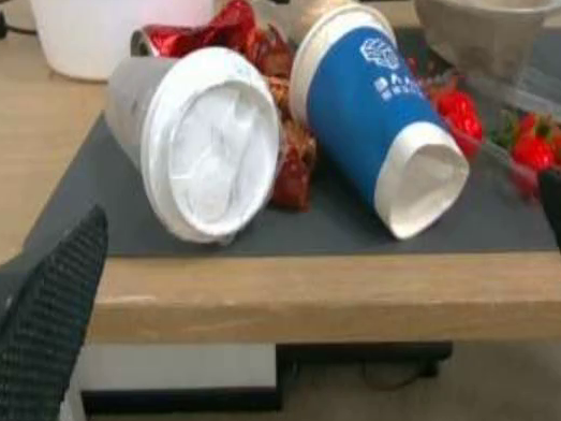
Measured from the camera, the closer of the surface at (429,238) and the surface at (109,19) is the surface at (429,238).
The camera is separated from the surface at (511,4) by 0.541 metres.
The surface at (242,378) and the surface at (150,142) differ in depth, and the closer of them is the surface at (150,142).
The range from the camera to the surface at (74,202) is 0.344 metres.
The estimated depth of the surface at (456,25) from the camera is 0.475 metres.
The estimated distance from the surface at (150,142) to the surface at (429,238) is 0.168 metres.
